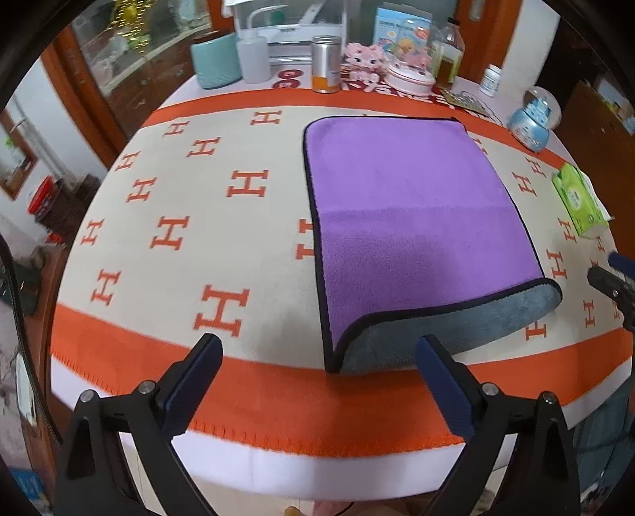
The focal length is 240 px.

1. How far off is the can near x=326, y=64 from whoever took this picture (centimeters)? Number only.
30.3
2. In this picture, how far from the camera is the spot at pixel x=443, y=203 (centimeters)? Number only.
24.9
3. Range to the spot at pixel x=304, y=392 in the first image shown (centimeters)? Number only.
18.0
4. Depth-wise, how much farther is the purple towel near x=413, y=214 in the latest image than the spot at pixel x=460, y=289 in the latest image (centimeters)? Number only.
3.3
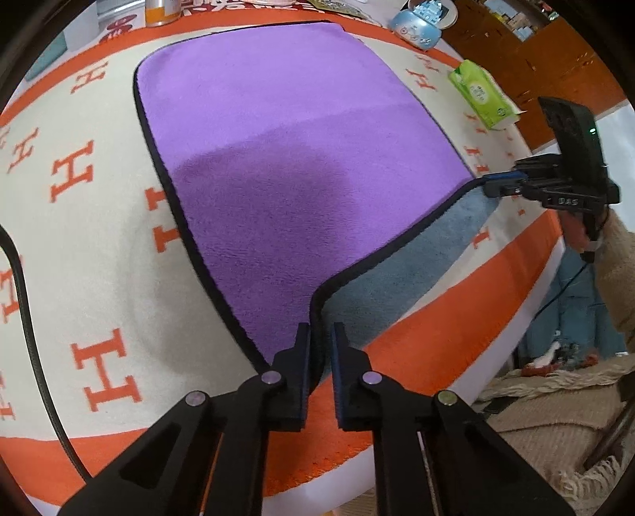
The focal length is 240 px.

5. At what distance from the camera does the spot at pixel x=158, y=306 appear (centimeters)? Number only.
11.6
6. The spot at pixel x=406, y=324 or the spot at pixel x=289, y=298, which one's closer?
spot at pixel x=289, y=298
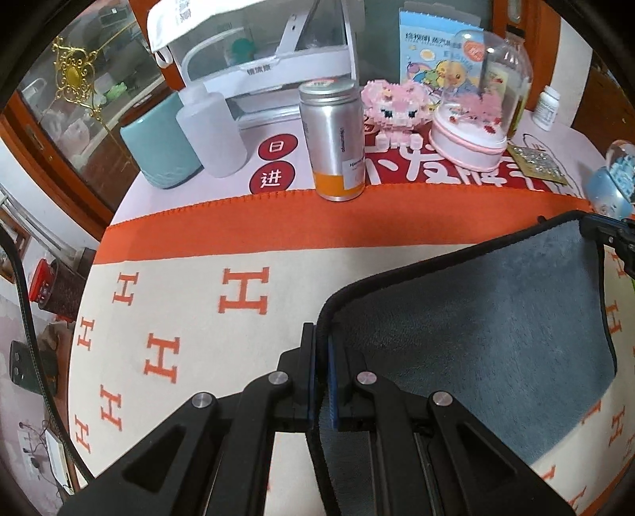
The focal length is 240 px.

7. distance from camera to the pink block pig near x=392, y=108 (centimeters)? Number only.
22.2
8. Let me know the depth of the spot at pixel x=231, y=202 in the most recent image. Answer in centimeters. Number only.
25.9
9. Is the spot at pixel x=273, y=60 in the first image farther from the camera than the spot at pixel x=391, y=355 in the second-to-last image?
yes
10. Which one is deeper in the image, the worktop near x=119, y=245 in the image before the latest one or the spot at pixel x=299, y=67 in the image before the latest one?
spot at pixel x=299, y=67 in the image before the latest one
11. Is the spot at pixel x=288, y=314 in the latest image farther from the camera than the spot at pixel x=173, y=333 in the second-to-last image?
yes
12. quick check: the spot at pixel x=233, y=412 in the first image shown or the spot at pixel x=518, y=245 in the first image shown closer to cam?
spot at pixel x=233, y=412 in the first image shown
